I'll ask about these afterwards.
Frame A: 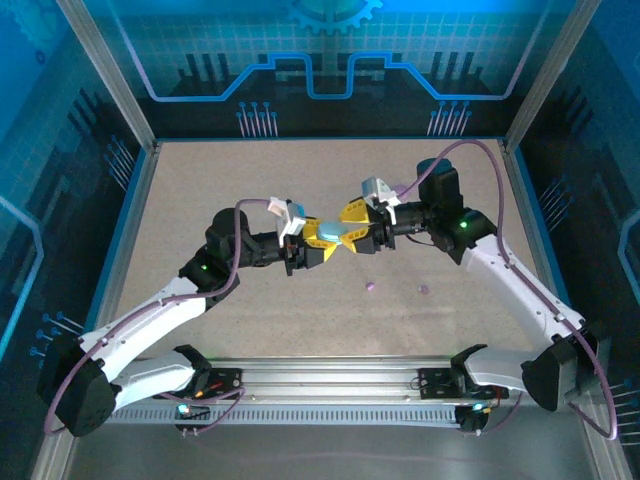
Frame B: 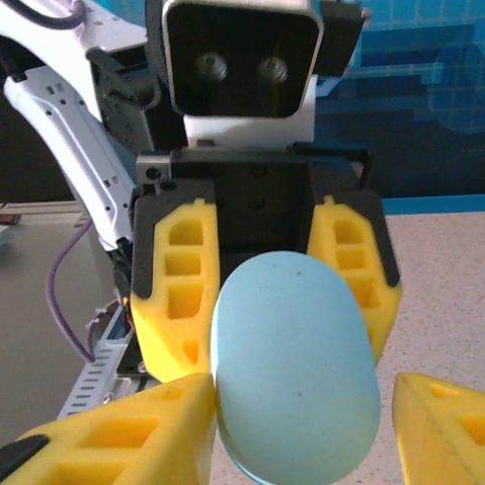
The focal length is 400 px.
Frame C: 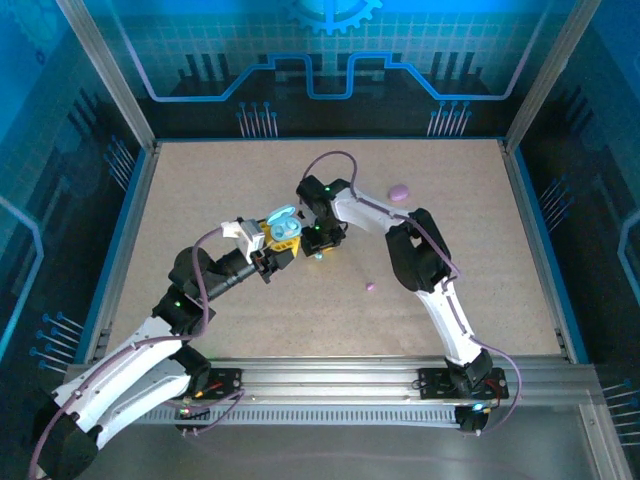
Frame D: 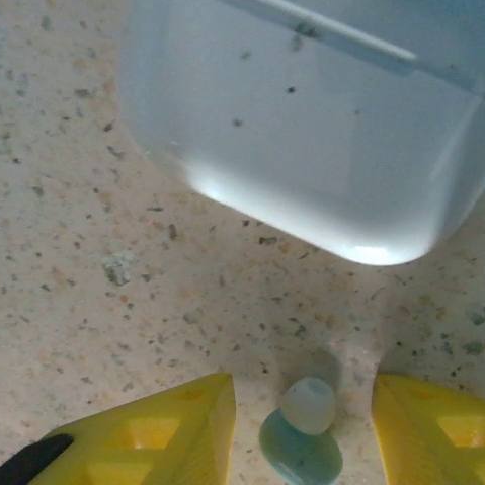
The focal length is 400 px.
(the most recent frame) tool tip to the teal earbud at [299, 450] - 1.2 cm.
